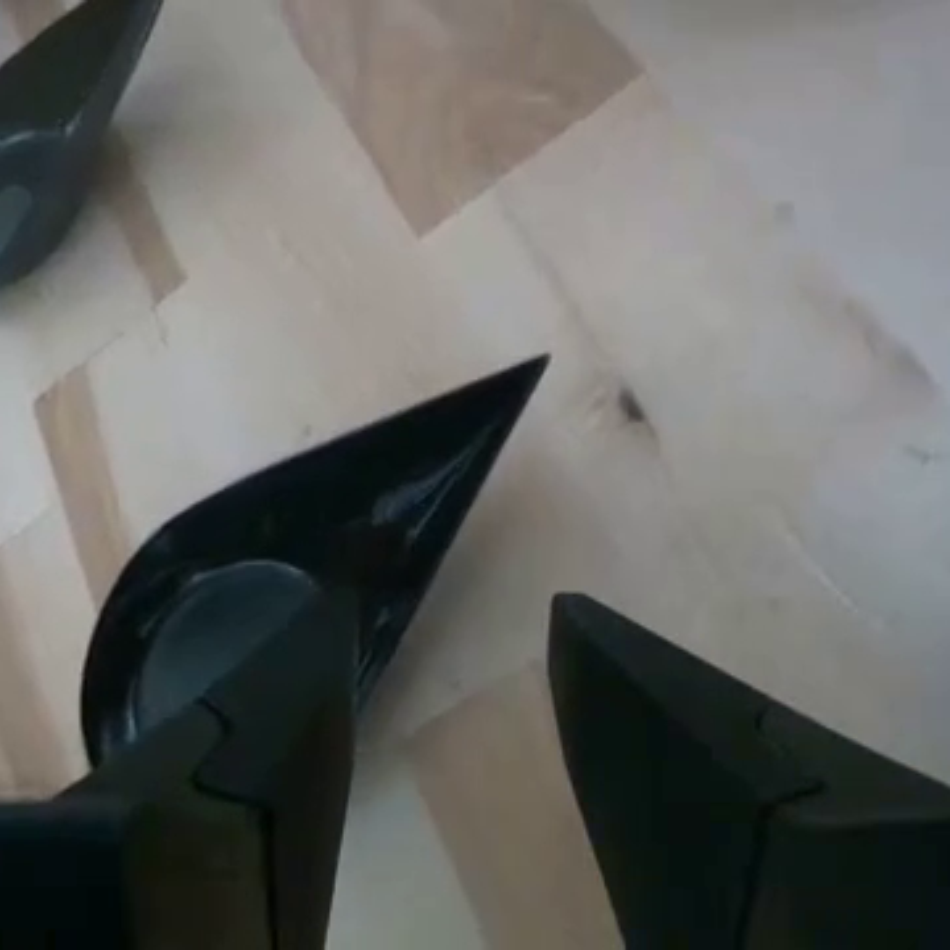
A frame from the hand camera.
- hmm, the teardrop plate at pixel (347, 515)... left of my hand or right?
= left
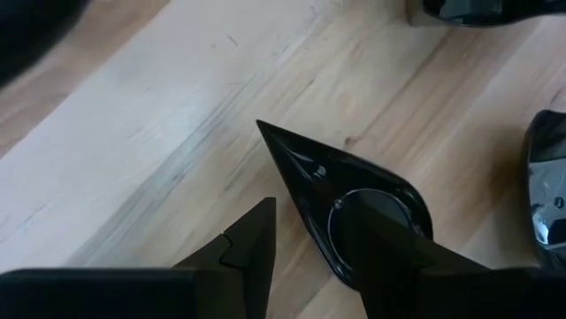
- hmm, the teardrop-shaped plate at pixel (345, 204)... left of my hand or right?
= right
